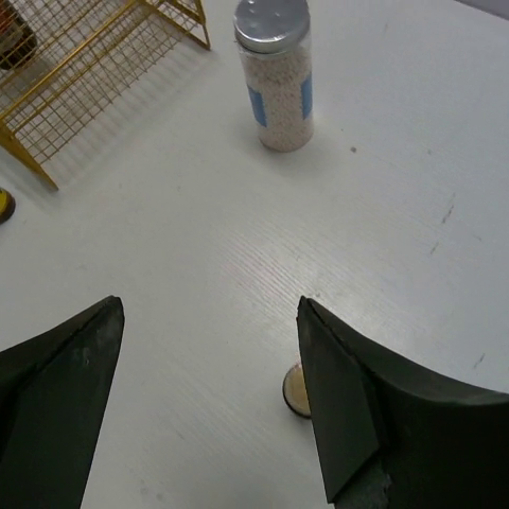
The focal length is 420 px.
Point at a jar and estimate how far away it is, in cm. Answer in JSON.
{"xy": [270, 27], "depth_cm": 30.9}
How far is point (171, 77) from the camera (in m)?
0.51
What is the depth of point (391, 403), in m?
0.07
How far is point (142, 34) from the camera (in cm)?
53.6
